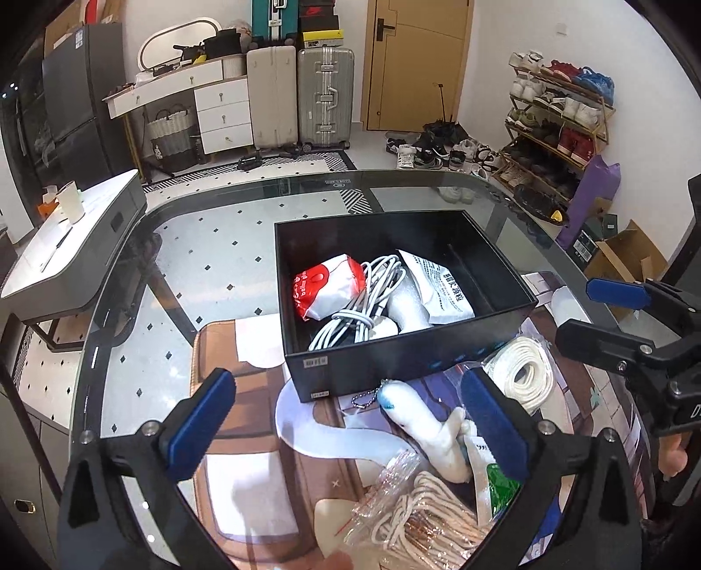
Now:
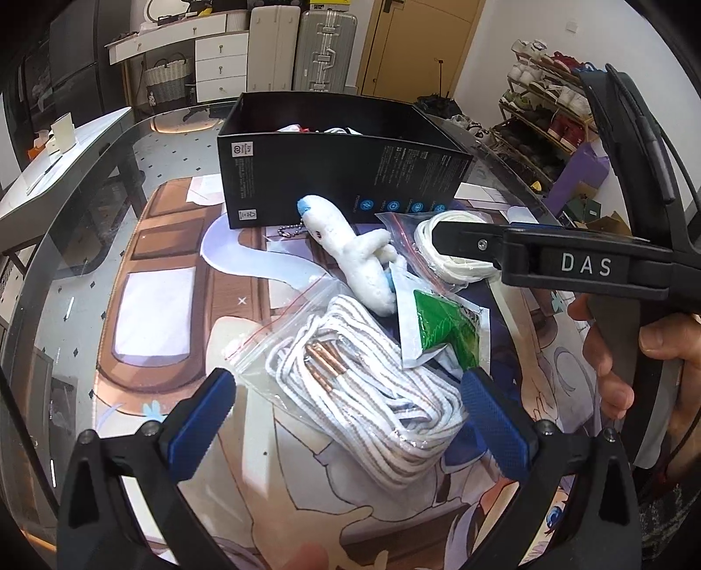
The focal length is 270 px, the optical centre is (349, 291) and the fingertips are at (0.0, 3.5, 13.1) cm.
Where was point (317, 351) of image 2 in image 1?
[414, 525]
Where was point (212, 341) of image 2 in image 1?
[317, 522]
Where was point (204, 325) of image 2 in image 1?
[305, 508]
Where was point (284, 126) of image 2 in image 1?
[329, 260]
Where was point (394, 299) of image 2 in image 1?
[470, 475]
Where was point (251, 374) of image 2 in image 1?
[360, 545]
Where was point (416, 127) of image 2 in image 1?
[467, 240]
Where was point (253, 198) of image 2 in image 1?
[326, 384]
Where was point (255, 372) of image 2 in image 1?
[363, 543]
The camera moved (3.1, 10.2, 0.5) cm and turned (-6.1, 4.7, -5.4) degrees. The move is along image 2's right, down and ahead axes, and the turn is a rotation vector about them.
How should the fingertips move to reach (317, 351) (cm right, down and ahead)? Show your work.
Same point in image 1: (414, 525)
Lens distortion: too large to triangulate
Depth ≈ 12.4 cm
Right of the camera = (x − centre x) × depth / focal length = (317 − 349) × 12.4 / 270 = -1.5 cm
Down from the camera = (y − centre y) × depth / focal length = (351 − 291) × 12.4 / 270 = 2.8 cm
Offset = (right, down, depth) − fingertips = (-1.5, 2.8, 12.4) − (0.0, 3.5, 13.1) = (-1.5, -0.7, -0.7) cm
Would closing now pinch that exact spot? yes
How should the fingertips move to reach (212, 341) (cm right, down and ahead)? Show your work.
Same point in image 1: (317, 522)
Lens distortion: too large to triangulate
Depth ≈ 13.2 cm
Right of the camera ≈ -7.4 cm
Down from the camera ≈ 2.7 cm
Offset = (right, down, depth) − fingertips = (-7.4, 2.7, 13.2) − (0.0, 3.5, 13.1) = (-7.4, -0.8, 0.1) cm
Would closing now pinch that exact spot? no
